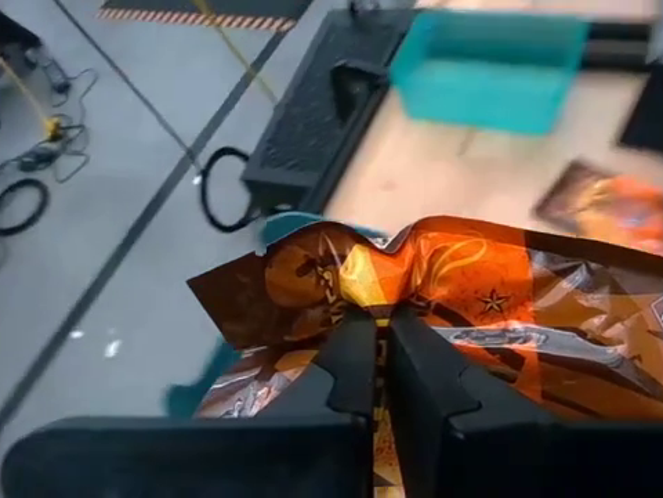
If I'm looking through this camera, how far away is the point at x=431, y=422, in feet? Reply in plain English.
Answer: Measured from the camera, the point at x=431, y=422 is 0.2 feet away.
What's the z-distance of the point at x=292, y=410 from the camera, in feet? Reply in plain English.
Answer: From the lens, the point at x=292, y=410 is about 0.2 feet away.
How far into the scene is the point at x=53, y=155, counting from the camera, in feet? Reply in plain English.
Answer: The point at x=53, y=155 is at a depth of 7.1 feet.
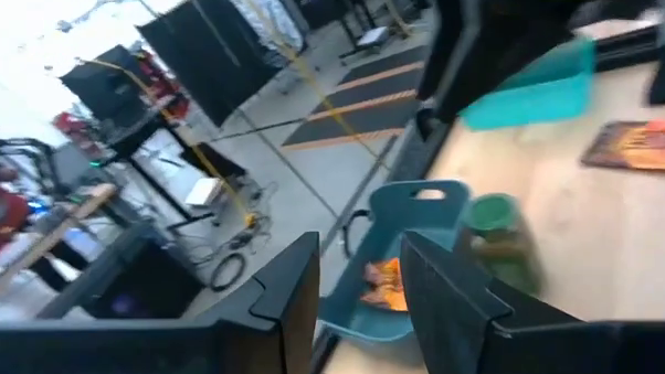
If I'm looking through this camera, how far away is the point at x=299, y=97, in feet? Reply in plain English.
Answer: Measured from the camera, the point at x=299, y=97 is 15.4 feet away.
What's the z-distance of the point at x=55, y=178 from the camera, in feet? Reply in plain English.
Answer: From the lens, the point at x=55, y=178 is about 7.9 feet away.
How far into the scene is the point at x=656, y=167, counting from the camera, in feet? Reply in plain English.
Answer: The point at x=656, y=167 is at a depth of 1.2 feet.
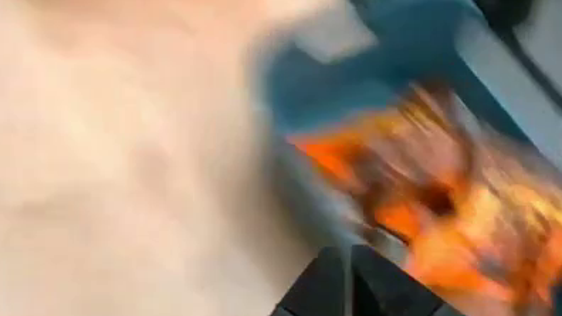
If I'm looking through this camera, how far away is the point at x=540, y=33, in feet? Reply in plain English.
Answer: Measured from the camera, the point at x=540, y=33 is 5.4 feet away.
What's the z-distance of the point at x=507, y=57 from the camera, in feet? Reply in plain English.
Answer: From the lens, the point at x=507, y=57 is about 5.1 feet away.
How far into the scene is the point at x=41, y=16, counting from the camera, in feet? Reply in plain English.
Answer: The point at x=41, y=16 is at a depth of 1.0 feet.
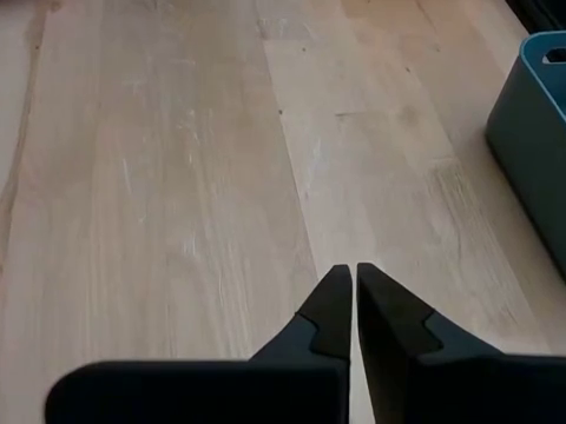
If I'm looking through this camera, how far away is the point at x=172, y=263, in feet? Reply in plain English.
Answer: Measured from the camera, the point at x=172, y=263 is 0.8 feet away.
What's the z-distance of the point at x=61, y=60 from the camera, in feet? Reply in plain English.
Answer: From the lens, the point at x=61, y=60 is about 1.1 feet away.
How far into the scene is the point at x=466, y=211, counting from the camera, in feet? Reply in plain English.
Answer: The point at x=466, y=211 is at a depth of 0.9 feet.
